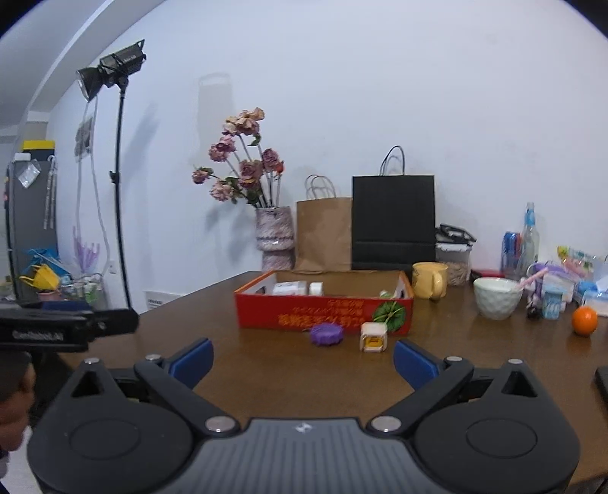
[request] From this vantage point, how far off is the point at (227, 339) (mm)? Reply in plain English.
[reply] The z-distance from the camera to the point at (227, 339) is 493 millimetres.
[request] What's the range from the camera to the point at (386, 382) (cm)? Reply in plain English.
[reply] The point at (386, 382) appears at a camera distance of 34.0 centimetres.
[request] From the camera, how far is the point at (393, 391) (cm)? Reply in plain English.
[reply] The point at (393, 391) is at a depth of 31.9 centimetres.
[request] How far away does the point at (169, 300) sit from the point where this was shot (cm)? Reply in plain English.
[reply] Relative to the camera, the point at (169, 300) sits at a depth of 136.6 centimetres.
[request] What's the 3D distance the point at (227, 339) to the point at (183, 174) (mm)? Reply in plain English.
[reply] In the real scene, the point at (227, 339) and the point at (183, 174) are separated by 994 millimetres, point to point.
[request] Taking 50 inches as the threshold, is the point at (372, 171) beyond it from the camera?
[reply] No
